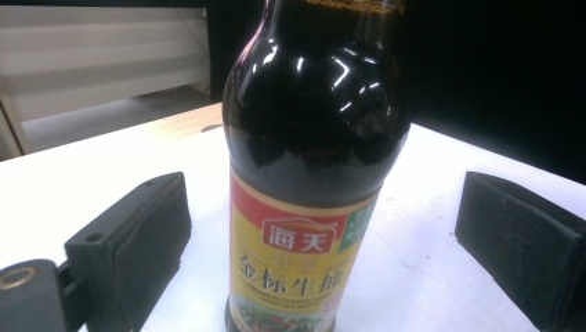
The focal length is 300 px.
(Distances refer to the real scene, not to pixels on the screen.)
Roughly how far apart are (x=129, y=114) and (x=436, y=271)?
1.813 metres

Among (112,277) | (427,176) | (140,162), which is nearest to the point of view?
(112,277)

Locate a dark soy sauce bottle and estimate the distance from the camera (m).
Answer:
[311,139], 0.083 m

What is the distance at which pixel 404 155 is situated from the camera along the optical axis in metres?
0.413

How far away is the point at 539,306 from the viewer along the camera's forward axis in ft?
0.214

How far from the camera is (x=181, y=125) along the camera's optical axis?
1.455 feet

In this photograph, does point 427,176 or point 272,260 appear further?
point 427,176

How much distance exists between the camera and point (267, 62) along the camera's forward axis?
8.6cm

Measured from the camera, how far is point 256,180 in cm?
9.7

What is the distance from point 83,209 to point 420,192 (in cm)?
33.7

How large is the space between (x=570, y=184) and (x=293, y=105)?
0.492 m

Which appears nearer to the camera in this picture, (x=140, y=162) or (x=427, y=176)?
(x=140, y=162)

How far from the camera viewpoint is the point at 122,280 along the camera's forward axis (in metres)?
0.063

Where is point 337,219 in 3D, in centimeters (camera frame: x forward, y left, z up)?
(10.2, -1.5, -1.8)

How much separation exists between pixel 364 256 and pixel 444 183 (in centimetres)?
17.7

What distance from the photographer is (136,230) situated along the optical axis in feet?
0.222

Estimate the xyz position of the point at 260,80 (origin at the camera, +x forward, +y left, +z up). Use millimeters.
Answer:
(86, 9, 24)

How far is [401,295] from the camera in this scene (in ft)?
0.739
